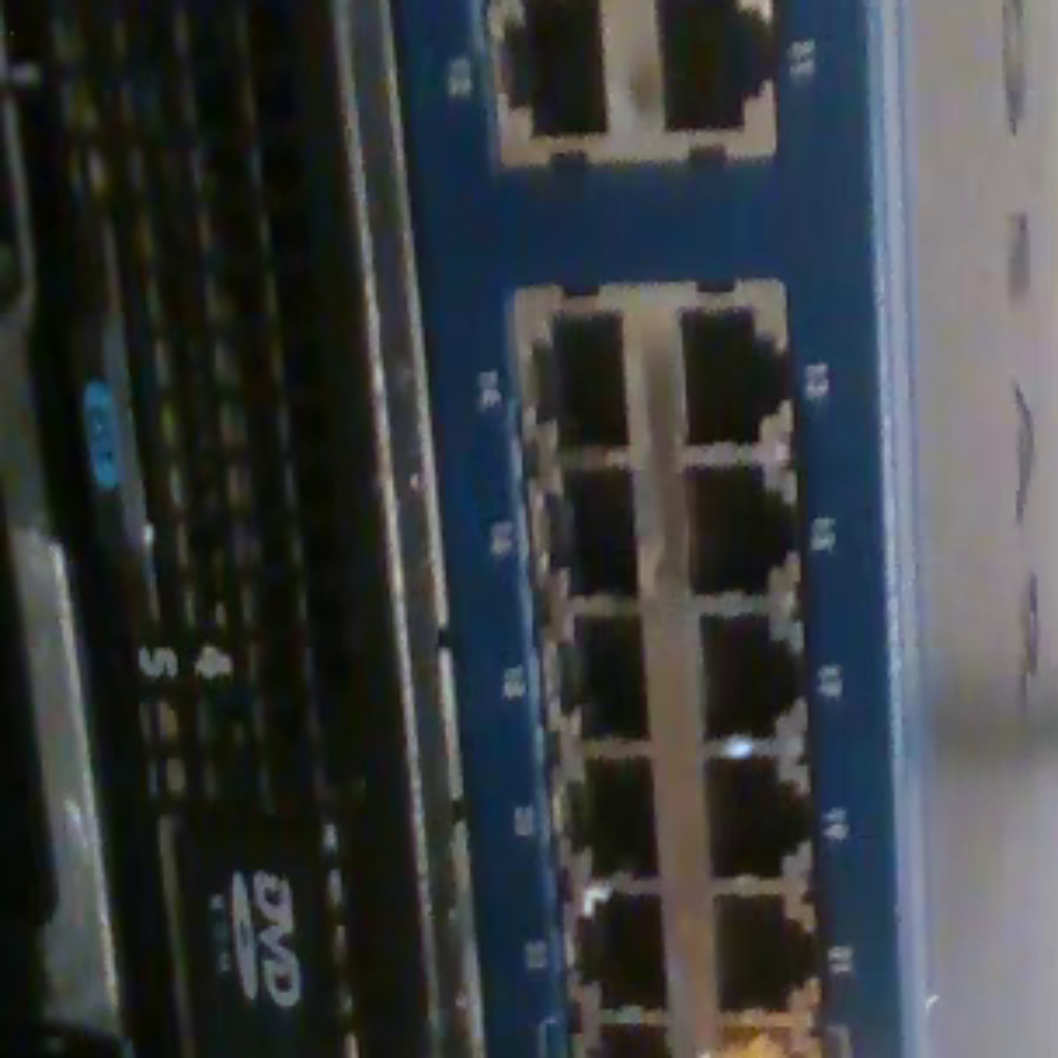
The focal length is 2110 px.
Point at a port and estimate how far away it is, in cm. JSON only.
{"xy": [763, 948], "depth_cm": 21.0}
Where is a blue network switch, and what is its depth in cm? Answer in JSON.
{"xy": [743, 120], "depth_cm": 18.9}
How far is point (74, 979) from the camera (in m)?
0.207
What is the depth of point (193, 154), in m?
0.187
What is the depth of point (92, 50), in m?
0.186
